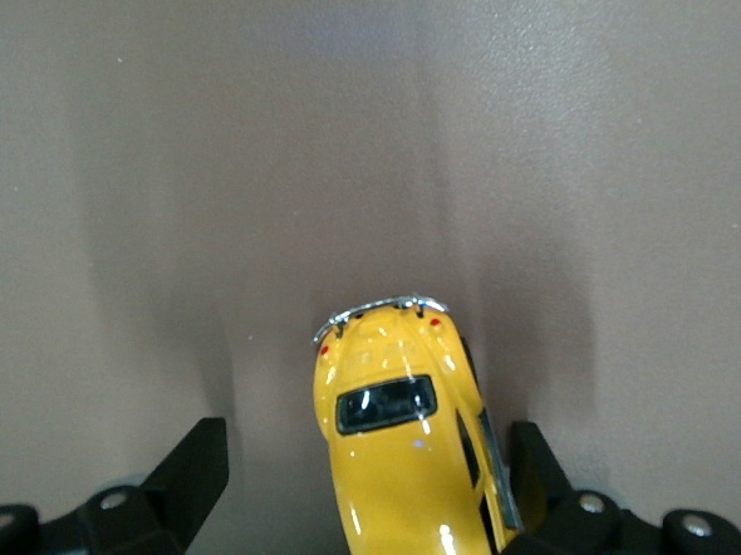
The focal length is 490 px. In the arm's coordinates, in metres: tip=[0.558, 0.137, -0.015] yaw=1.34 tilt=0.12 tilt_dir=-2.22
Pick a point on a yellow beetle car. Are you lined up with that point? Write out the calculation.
Yellow beetle car: at (420, 480)
Going straight down, the gripper lands at: (372, 432)
Offset right in the image ≈ 0.019 m
Offset up in the image ≈ 0.010 m (measured parallel to the ground, though from here the point appears below the landing spot)
Image right, in the arm's axes = (cos(yaw), sin(yaw)) = (cos(1.34), sin(1.34)) = (0.229, 0.973)
Image up, in the arm's axes = (-sin(yaw), cos(yaw)) = (-0.973, 0.229)
Move = offset right · image right + offset up · image up = 0.019 · (0.229, 0.973) + 0.010 · (-0.973, 0.229) = (-0.005, 0.021) m
New position = tip + move = (0.558, 0.137) + (-0.005, 0.021) = (0.553, 0.158) m
Length of the move = √((-0.005)² + 0.021²) = 0.022 m
Lined up (within 0.02 m)? 0.022 ≥ 0.02, so no
